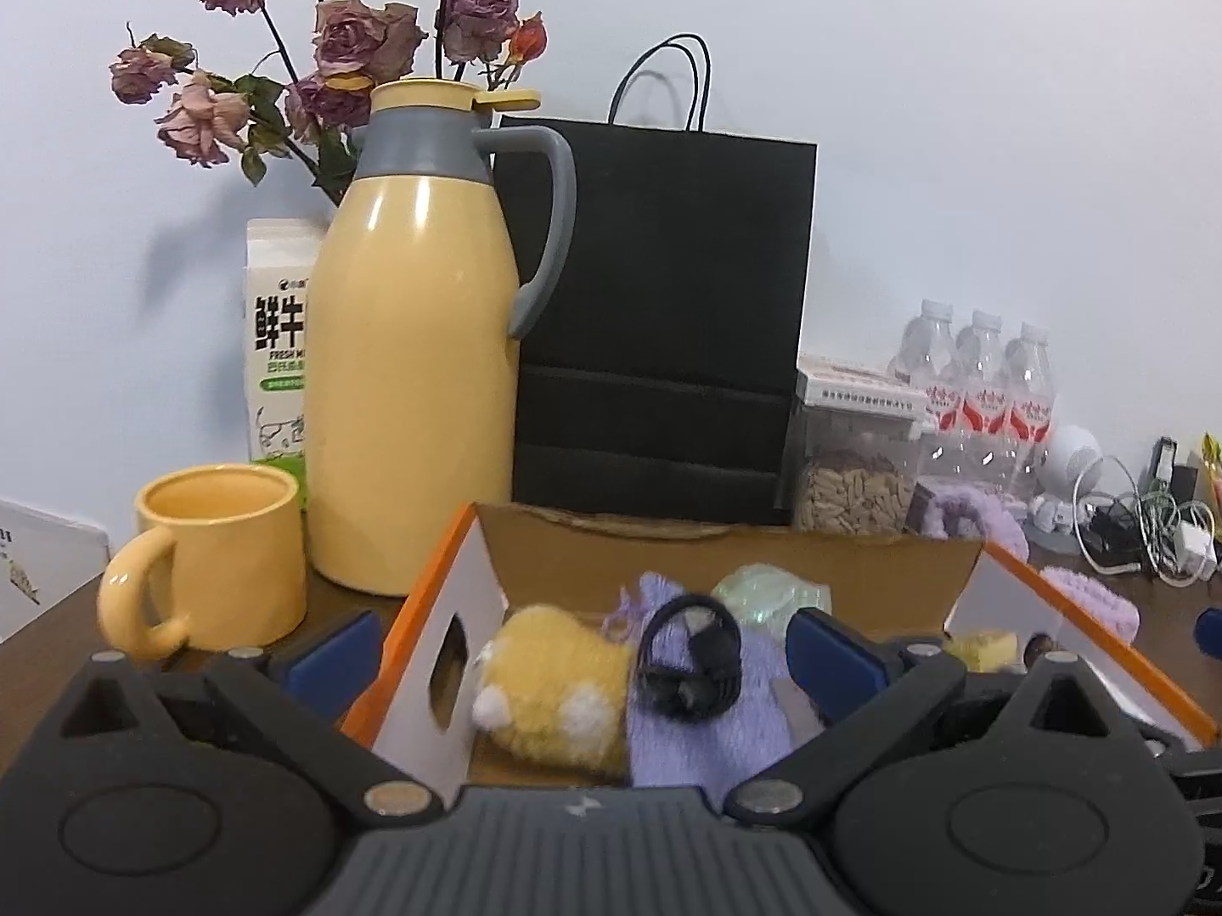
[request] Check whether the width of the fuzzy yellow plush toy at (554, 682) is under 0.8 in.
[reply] No.
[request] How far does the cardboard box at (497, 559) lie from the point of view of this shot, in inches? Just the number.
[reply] 13.8
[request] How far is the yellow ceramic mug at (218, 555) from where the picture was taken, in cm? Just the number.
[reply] 27.1
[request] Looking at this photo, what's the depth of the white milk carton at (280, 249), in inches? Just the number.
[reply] 16.8
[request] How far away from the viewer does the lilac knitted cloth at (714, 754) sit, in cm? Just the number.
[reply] 18.8
